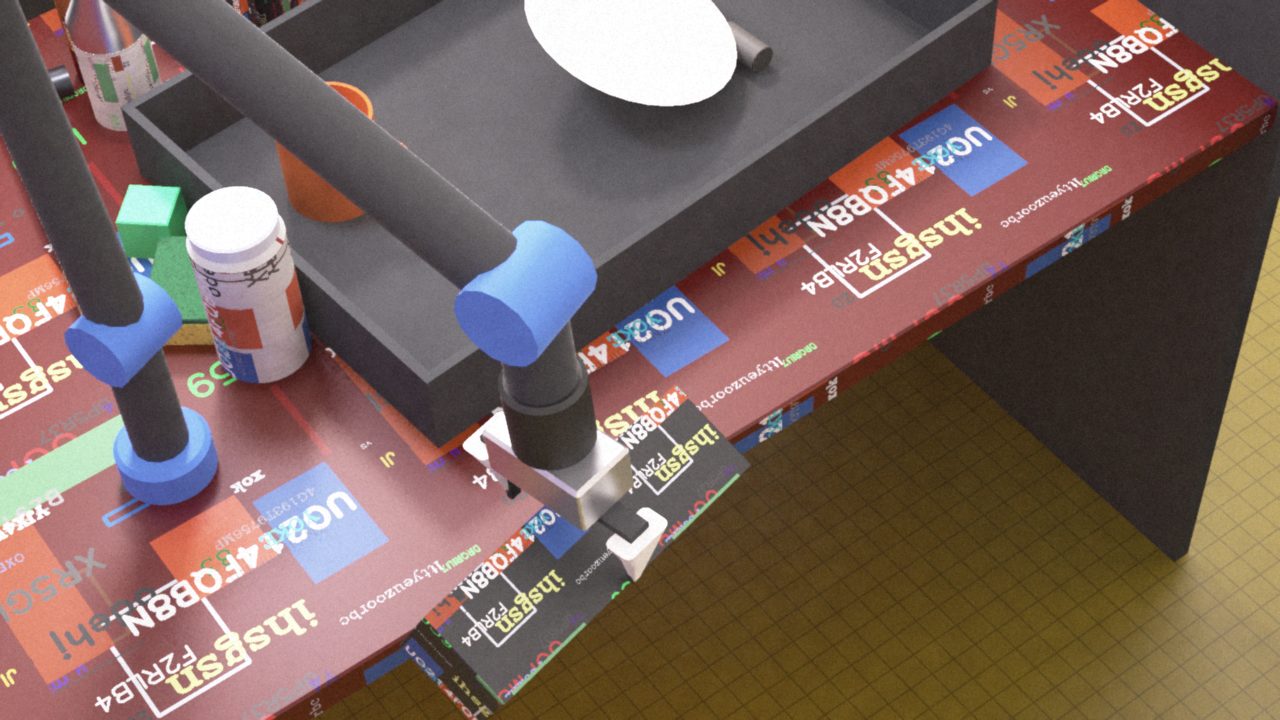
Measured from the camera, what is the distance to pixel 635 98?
1.77 metres

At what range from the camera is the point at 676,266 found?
1.70 metres

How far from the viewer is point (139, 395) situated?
151.5 centimetres

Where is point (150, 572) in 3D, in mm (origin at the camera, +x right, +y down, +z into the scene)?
(-347, 151, 1553)

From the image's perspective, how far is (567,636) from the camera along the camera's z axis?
51.35 inches

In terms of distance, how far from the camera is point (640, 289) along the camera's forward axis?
5.516 feet

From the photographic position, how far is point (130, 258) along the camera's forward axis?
5.754ft

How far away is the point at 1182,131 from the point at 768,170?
358 millimetres

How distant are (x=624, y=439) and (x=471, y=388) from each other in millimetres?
269

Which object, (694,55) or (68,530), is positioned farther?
(694,55)

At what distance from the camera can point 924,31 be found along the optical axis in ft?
6.19

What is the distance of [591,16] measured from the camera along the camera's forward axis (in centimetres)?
183.5

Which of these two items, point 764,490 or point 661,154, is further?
point 764,490

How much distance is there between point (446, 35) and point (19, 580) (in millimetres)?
627

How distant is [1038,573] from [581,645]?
48.7 centimetres

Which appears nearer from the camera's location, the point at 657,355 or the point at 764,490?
the point at 657,355

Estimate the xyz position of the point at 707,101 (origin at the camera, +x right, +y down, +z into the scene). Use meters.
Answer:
(0.057, -0.217, 1.841)
